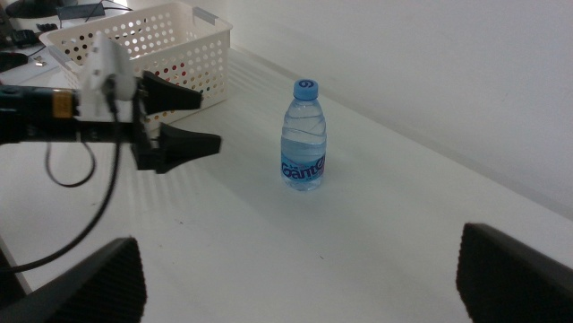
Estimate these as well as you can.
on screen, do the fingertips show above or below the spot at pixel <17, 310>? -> above
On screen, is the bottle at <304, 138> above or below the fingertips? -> above
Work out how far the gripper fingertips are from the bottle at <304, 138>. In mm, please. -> around 428 mm
